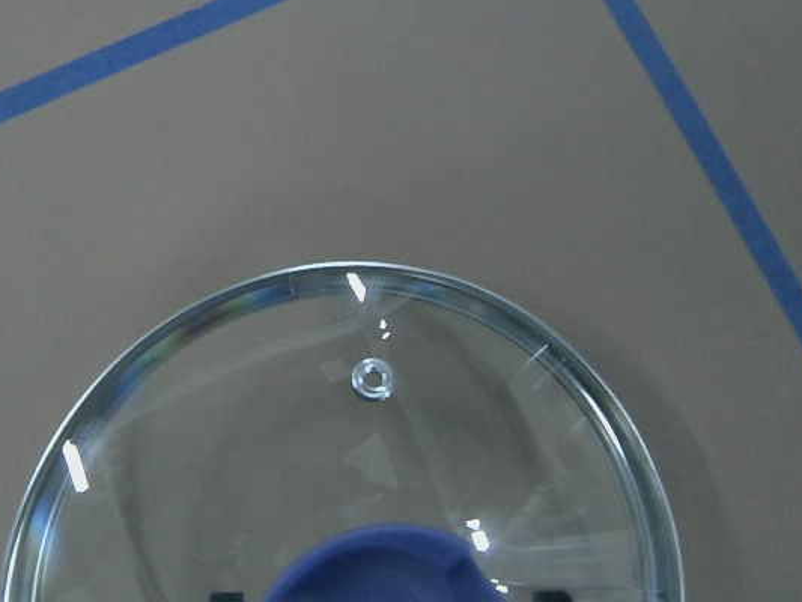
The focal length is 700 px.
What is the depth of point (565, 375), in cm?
20.8
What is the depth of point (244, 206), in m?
0.229
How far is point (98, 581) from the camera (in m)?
0.207
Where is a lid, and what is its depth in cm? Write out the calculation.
Position in the image: (361, 432)
Endpoints: (57, 432), (635, 432)
Apparent size = 635 - 57 = 578 px
Real size ~ 16.6 cm
Depth = focal length * real size / apparent size = 700 * 16.6 / 578 = 20.1 cm
